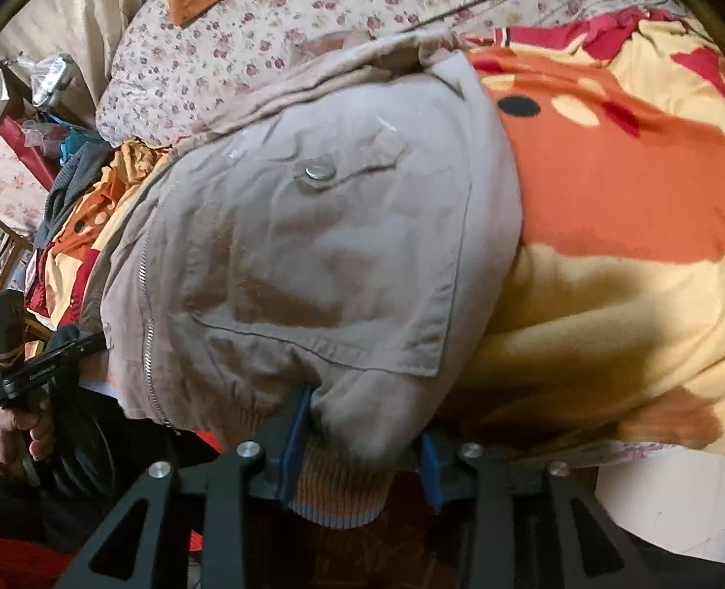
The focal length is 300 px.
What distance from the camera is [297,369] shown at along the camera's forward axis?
111 millimetres

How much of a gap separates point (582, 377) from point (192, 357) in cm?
16.5

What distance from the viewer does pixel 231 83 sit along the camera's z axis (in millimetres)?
481

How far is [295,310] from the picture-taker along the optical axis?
0.122 metres

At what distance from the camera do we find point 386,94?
0.194 m

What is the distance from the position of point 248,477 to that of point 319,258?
0.088m

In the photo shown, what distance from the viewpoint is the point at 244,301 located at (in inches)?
5.13

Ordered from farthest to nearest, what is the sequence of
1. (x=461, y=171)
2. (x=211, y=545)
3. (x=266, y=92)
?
(x=266, y=92) → (x=461, y=171) → (x=211, y=545)

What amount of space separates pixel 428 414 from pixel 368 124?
0.164 metres

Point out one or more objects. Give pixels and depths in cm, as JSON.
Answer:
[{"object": "bunched ribbed hem", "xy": [338, 491], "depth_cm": 9.4}, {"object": "zip", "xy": [144, 295], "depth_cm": 15.0}]

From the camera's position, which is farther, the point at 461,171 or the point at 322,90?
the point at 322,90

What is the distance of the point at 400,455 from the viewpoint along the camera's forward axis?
88 mm

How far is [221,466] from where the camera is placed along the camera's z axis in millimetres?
63

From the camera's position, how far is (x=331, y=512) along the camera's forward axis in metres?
0.092

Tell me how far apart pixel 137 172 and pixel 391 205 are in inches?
30.97

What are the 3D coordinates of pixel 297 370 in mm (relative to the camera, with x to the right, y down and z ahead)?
(-25, 29, 111)

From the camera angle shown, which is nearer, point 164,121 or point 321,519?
point 321,519

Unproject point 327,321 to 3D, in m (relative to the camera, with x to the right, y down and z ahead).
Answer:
(-0.014, 0.011, 0.118)
